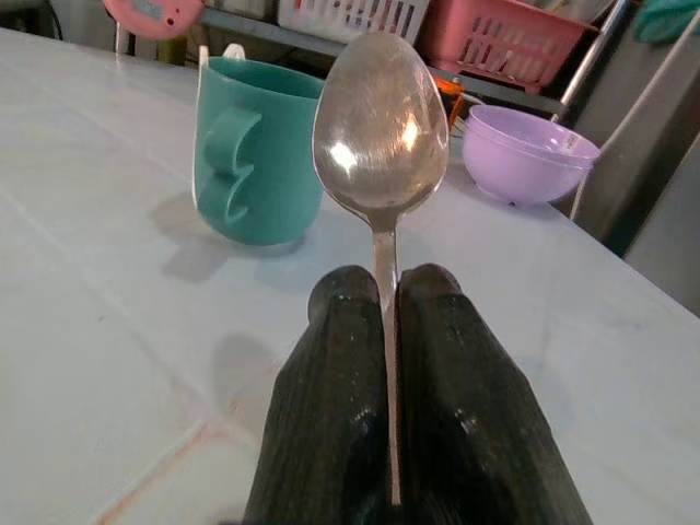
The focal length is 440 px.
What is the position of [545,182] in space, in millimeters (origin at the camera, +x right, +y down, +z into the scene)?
(201, -74, 447)

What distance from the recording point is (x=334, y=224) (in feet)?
1.051

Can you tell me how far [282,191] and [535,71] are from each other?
2.266 feet

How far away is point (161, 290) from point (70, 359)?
0.176 feet

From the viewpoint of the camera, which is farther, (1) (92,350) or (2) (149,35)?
(2) (149,35)

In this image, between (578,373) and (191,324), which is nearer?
(191,324)

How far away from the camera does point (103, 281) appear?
8.13 inches

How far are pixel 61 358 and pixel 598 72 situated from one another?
88.7 centimetres

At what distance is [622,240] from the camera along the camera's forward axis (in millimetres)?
717

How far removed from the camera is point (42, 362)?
16.1 centimetres

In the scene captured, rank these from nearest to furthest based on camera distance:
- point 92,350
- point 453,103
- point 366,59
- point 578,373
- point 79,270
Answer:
point 366,59
point 92,350
point 79,270
point 578,373
point 453,103

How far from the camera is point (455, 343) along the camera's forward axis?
0.066 meters

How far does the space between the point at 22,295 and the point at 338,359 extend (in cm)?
18.3

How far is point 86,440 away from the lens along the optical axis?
0.465ft

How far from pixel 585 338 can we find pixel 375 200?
0.225 metres

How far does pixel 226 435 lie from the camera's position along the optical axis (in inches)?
6.14

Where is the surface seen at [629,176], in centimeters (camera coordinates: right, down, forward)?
(45.7, -12.6, 71.0)

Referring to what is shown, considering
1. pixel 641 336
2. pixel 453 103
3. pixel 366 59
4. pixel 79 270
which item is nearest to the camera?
pixel 366 59

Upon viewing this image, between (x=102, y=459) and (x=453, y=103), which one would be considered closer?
(x=102, y=459)

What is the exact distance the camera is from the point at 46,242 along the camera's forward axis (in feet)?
0.722

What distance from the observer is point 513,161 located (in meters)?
0.441

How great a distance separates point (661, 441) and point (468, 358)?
0.218 meters

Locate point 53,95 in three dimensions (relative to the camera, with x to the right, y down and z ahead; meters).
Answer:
(-0.273, -0.147, 0.409)
